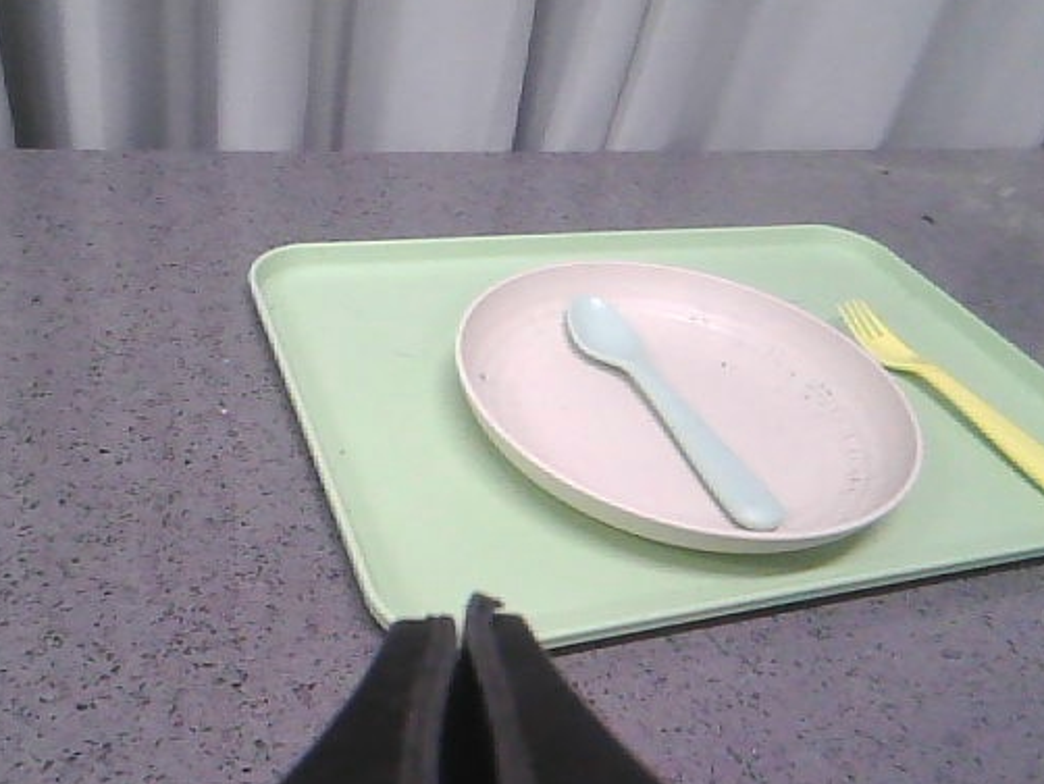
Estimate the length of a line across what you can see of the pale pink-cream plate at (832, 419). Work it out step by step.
True size ≈ 19.2 cm
Edge pixels: (458, 339), (915, 479)
Size in pixels = √((915 − 458)² + (479 − 339)²) = 478 px
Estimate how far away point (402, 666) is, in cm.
10.5
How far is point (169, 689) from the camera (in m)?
0.310
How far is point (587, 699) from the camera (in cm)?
33.0
